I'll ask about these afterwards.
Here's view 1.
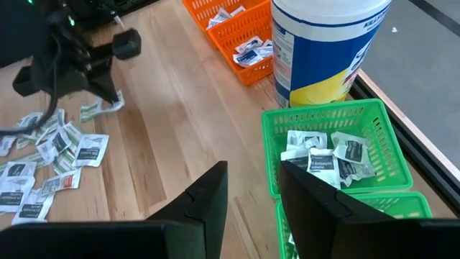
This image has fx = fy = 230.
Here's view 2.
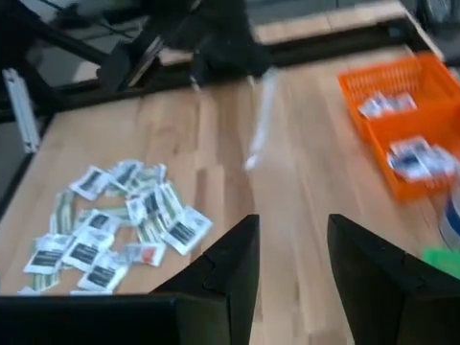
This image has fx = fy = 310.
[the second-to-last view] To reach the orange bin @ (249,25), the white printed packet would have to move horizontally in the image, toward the right.
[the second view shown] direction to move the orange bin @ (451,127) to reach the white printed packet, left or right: left
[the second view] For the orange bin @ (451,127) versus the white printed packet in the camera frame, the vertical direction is up.
